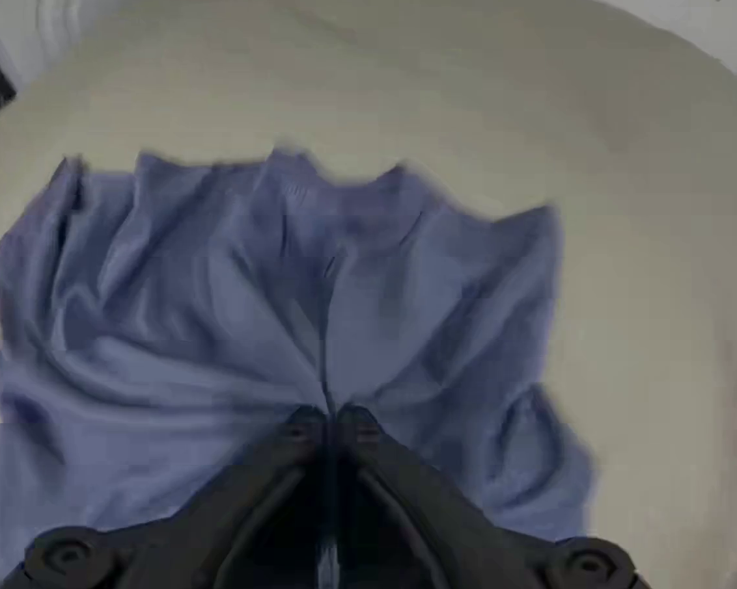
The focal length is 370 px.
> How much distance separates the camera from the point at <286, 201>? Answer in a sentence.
The point at <286, 201> lies at roughly 23.3 cm from the camera.
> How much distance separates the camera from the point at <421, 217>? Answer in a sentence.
The point at <421, 217> lies at roughly 23.5 cm from the camera.
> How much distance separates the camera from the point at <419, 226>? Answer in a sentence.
The point at <419, 226> lies at roughly 23.0 cm from the camera.
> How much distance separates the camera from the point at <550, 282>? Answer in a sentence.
The point at <550, 282> lies at roughly 22.2 cm from the camera.
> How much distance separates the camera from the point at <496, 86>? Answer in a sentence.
The point at <496, 86> lies at roughly 32.2 cm from the camera.
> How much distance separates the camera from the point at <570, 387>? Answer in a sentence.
The point at <570, 387> lies at roughly 19.8 cm from the camera.
